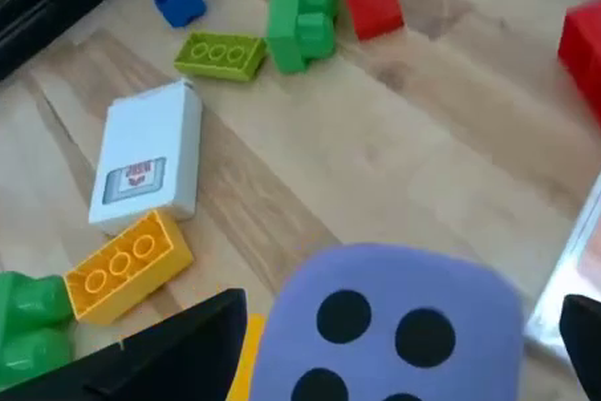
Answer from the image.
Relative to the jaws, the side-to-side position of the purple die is 0.005 m left.
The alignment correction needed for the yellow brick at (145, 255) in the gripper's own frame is 0.131 m left and 0.037 m down.
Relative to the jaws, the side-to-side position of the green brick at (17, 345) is 0.195 m left.
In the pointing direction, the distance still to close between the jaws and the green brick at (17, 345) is 0.095 m.
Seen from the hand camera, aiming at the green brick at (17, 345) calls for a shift down.
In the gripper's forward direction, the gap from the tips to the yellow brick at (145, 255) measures 0.120 m.
